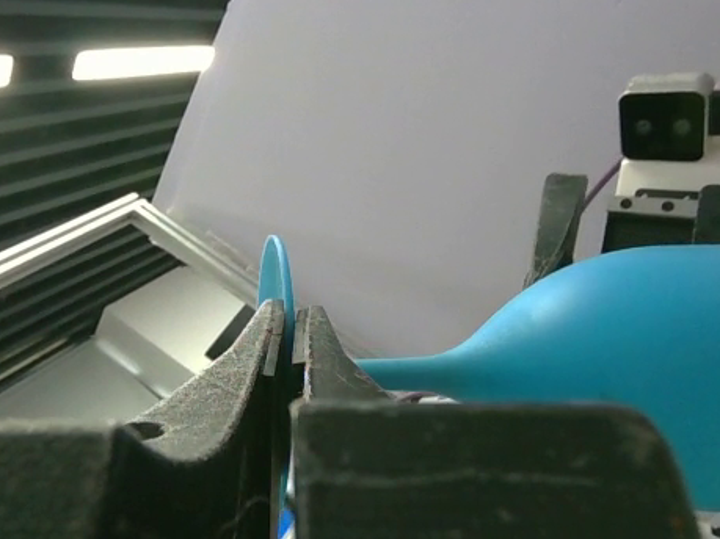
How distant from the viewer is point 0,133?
236.4cm

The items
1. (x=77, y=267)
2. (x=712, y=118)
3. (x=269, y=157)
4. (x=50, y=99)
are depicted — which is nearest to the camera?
(x=712, y=118)

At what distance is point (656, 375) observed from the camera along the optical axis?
15.7 cm

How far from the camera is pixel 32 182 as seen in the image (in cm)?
265.2

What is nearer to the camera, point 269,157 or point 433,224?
point 433,224

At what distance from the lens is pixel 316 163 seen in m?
0.834

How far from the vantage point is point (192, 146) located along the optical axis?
91.4cm

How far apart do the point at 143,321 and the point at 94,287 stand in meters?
0.339

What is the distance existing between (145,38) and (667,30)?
100.63 inches

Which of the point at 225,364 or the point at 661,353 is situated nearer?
the point at 225,364

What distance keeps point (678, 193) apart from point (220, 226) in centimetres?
72.4

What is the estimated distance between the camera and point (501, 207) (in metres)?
0.756

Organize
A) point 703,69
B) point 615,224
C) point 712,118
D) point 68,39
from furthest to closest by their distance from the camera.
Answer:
point 68,39, point 703,69, point 615,224, point 712,118

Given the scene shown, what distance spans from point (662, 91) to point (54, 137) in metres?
2.808

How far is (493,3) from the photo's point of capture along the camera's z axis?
66.9 centimetres

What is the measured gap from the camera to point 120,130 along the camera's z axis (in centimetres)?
299.3

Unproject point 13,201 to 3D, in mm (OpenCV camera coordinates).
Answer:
(-1560, -305, 2655)

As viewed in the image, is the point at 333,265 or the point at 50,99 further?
the point at 50,99

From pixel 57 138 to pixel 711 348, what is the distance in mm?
2947

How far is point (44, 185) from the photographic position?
9.107 feet

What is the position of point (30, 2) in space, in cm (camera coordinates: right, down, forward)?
(-115.9, -94.0, 203.9)

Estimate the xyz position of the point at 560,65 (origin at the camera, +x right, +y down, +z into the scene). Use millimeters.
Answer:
(216, -221, 667)

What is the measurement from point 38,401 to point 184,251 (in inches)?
105.40
